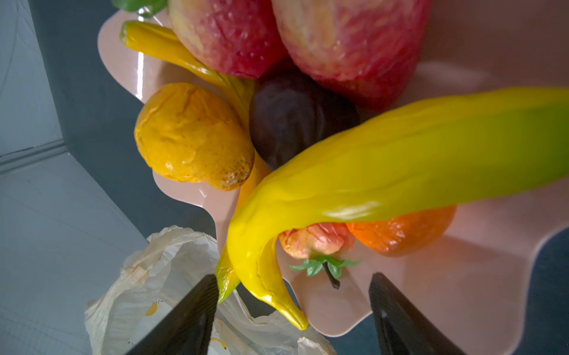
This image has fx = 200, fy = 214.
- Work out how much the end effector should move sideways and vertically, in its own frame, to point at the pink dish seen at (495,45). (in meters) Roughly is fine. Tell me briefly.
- Move 0.07 meters to the right and 0.09 meters up.
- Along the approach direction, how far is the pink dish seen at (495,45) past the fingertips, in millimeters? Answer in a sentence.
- Moving straight along its axis, the tool tip reaches the level of the pink dish seen at (495,45) after 13 millimeters.
